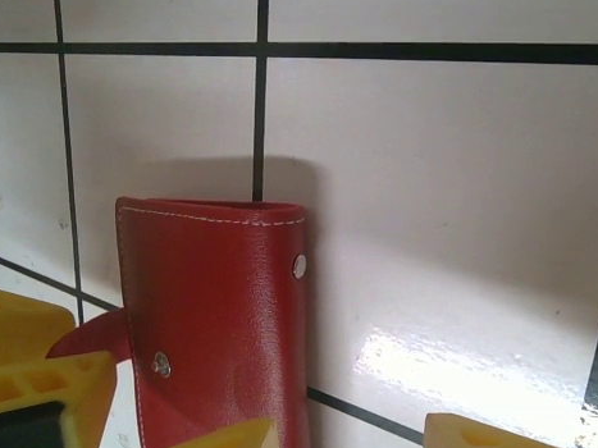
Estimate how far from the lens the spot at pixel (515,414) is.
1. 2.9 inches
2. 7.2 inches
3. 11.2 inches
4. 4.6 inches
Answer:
4
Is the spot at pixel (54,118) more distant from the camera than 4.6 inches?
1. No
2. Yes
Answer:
2
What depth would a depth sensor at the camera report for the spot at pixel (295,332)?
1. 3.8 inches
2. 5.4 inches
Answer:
2
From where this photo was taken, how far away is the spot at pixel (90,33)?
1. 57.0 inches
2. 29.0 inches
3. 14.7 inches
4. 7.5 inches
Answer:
4
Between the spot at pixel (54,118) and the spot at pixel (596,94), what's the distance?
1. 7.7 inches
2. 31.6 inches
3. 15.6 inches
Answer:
1
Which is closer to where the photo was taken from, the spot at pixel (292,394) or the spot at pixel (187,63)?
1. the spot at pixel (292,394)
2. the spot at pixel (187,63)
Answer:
1
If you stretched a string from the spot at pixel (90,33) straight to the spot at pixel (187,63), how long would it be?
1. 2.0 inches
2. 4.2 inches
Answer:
1
